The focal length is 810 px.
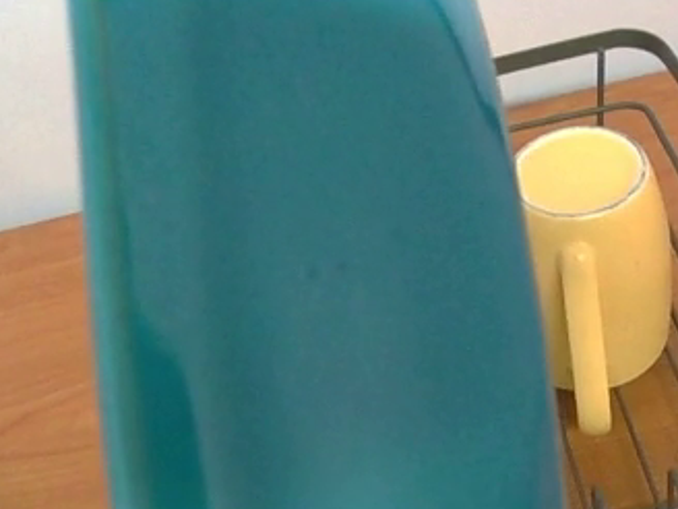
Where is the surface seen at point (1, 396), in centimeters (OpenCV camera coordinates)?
(-20.3, 8.6, 50.0)

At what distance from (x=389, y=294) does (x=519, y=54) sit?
0.410 meters

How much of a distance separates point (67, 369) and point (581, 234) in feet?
1.087

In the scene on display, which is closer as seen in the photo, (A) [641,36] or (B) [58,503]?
(A) [641,36]

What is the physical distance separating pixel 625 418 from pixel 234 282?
13.88 inches

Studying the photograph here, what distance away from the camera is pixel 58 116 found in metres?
0.579

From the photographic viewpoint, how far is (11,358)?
0.522 metres

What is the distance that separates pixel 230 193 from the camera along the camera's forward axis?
6.7 centimetres

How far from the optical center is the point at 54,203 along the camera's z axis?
627 mm

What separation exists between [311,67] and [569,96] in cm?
54.0

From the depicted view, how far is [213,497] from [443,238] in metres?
0.030

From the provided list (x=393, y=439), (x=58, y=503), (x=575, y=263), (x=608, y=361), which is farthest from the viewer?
(x=58, y=503)

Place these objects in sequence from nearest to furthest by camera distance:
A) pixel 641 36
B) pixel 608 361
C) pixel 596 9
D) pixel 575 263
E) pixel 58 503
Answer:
pixel 575 263 < pixel 608 361 < pixel 641 36 < pixel 58 503 < pixel 596 9

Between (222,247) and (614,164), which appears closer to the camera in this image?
(222,247)

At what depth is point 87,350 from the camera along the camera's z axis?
1.672ft

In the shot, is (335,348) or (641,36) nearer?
(335,348)

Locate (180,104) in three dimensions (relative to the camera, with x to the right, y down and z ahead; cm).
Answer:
(-1.2, -1.2, 6.8)

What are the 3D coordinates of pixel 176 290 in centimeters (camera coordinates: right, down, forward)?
(-1.2, 0.3, 6.4)

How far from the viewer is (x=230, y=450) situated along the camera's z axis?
6.1cm

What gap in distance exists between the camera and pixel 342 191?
0.230ft

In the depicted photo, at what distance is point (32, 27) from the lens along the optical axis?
0.537m

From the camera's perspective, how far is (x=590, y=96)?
0.572 meters

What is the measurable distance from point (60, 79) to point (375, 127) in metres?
0.531
